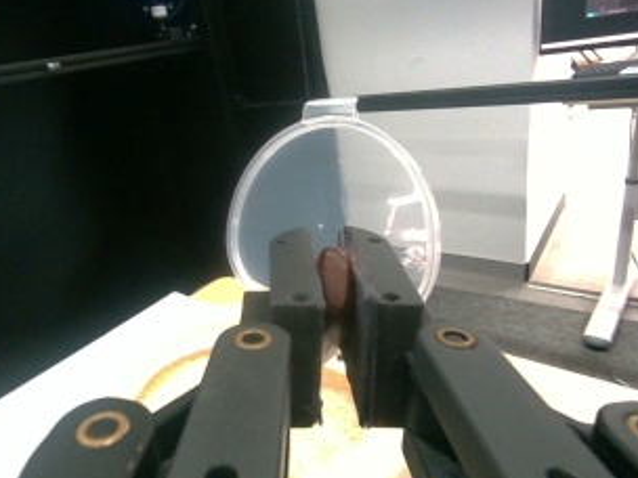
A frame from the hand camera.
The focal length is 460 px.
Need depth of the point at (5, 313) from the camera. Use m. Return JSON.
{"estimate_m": 1.090}
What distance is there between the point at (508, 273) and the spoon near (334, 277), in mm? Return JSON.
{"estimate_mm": 1972}
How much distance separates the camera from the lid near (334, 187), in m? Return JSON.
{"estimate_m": 0.297}
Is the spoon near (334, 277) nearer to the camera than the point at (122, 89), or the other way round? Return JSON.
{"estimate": "spoon near (334, 277)"}
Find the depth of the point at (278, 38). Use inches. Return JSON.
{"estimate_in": 55.5}
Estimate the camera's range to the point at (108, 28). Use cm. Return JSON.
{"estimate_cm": 118.8}
